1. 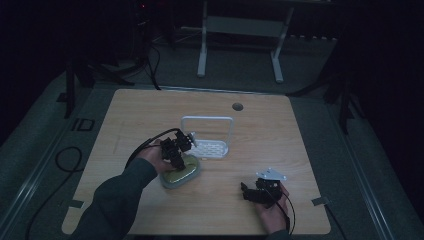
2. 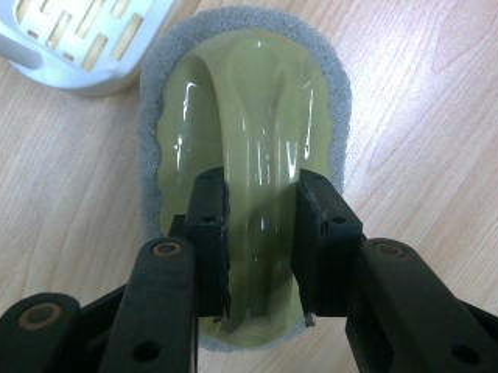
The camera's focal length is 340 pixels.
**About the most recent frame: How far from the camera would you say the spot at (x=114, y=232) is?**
17.3 cm

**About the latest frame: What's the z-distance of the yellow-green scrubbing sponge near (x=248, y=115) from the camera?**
9.3 cm

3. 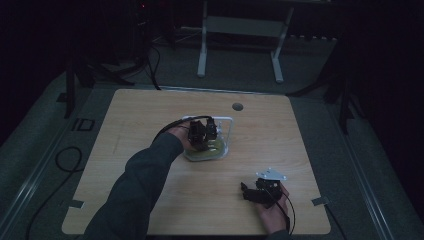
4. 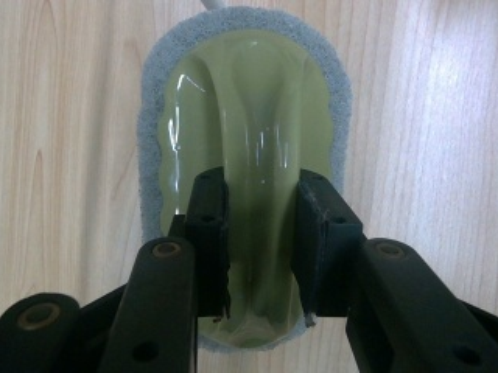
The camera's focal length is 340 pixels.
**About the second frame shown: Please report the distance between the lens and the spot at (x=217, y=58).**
9.5 cm

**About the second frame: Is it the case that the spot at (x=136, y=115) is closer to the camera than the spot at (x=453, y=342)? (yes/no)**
no

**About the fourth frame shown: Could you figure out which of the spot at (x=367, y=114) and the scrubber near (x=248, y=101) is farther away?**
the spot at (x=367, y=114)

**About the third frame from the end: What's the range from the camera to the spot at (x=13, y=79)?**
15.8 cm

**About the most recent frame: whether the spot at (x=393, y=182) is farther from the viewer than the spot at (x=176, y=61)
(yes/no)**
yes

